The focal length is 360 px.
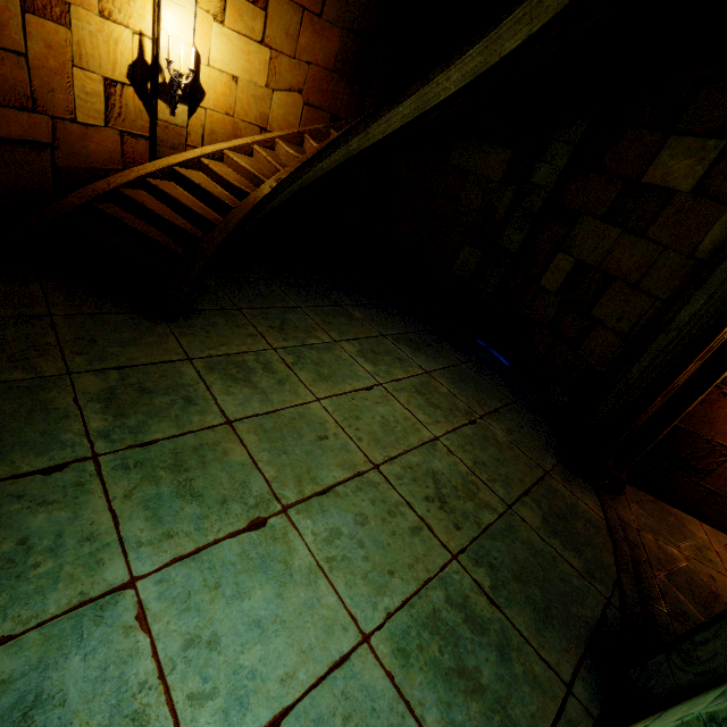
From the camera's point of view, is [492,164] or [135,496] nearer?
[135,496]

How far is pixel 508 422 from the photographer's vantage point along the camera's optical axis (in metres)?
5.55

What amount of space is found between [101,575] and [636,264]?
22.7 feet

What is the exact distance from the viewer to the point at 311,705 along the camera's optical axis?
213 cm

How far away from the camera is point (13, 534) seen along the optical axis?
91.8 inches

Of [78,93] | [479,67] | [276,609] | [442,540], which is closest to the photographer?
[276,609]

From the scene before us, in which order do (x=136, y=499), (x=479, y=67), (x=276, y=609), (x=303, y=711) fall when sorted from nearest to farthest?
(x=303, y=711) < (x=276, y=609) < (x=136, y=499) < (x=479, y=67)

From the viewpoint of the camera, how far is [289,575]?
268 centimetres

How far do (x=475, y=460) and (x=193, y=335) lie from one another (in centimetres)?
392

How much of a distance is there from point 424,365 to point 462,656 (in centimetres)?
413

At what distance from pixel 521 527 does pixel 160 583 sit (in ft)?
11.0

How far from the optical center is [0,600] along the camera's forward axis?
2.06m

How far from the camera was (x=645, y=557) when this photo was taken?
13.8ft

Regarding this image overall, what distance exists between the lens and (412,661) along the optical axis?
249cm

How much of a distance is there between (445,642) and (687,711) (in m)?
1.71

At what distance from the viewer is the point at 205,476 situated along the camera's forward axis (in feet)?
10.2

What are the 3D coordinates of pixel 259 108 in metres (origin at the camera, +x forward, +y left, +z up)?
(6.68, 1.91, 4.68)

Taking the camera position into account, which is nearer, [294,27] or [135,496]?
[135,496]

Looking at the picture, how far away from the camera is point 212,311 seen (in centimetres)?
534

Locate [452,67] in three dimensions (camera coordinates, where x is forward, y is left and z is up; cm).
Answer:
(454, -111, 369)

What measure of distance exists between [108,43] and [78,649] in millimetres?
6942

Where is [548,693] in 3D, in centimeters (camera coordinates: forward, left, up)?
(261, -132, -237)

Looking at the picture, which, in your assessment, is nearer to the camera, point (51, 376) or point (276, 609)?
point (276, 609)
